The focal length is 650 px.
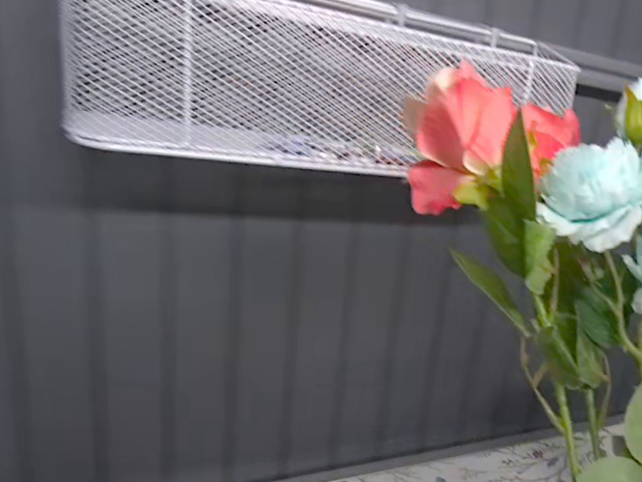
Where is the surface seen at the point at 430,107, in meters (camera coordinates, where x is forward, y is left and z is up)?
(0.343, -0.058, 0.064)

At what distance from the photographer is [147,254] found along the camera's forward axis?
65.4cm

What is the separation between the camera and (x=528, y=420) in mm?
861

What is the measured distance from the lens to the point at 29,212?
620 mm

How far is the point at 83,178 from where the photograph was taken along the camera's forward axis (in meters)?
0.622

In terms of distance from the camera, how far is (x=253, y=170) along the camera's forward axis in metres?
0.654

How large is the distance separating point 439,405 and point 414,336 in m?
0.106

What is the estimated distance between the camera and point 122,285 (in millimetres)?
658

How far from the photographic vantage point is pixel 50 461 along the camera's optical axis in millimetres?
692

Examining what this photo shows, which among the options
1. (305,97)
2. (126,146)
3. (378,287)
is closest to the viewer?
(126,146)

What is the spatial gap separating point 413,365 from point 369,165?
0.313 metres

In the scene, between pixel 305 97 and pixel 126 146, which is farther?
pixel 305 97

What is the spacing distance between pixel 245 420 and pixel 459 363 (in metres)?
0.253

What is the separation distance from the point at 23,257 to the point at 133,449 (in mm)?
201

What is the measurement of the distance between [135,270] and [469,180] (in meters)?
0.388

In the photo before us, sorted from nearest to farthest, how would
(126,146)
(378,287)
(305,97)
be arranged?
(126,146) < (305,97) < (378,287)

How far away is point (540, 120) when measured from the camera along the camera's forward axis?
1.277ft

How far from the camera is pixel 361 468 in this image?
2.520ft

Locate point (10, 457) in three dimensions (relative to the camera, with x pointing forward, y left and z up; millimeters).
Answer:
(680, 261, -186)

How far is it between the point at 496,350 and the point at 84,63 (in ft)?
1.726

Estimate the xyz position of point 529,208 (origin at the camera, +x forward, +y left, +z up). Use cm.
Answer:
(32.0, -10.5, 1.7)

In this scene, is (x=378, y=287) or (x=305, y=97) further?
(x=378, y=287)
